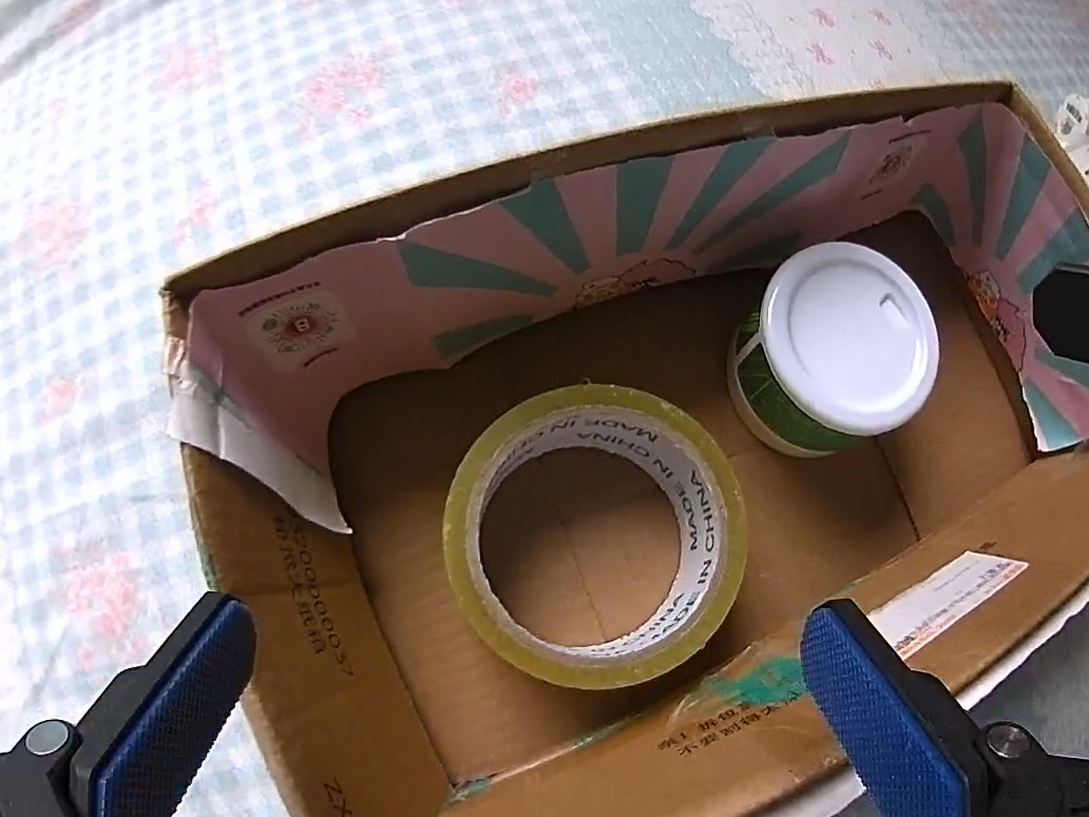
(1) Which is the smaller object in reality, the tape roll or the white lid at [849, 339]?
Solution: white lid
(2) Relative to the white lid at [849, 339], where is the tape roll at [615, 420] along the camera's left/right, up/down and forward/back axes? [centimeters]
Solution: 7.9 left, 2.7 down, 0.9 forward
